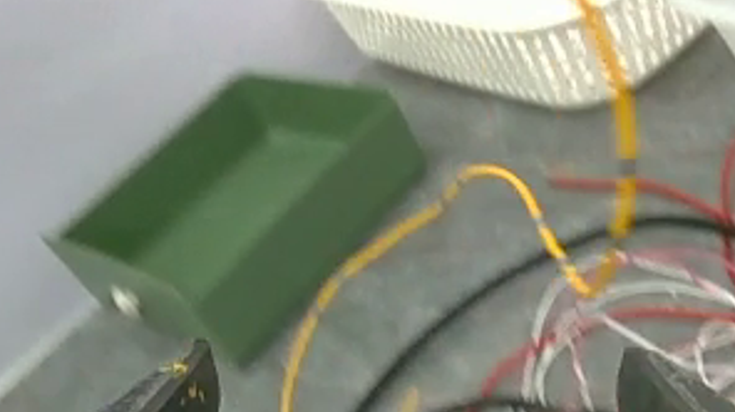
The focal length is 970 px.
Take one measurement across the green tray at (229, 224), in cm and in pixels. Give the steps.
True size ≈ 21.6 cm
Edges: (134, 313), (385, 94)
Apparent size = √((385 - 134)² + (313 - 94)²) = 333 px
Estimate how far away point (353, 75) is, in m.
0.808
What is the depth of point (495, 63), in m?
0.633
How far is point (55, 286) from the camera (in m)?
0.762
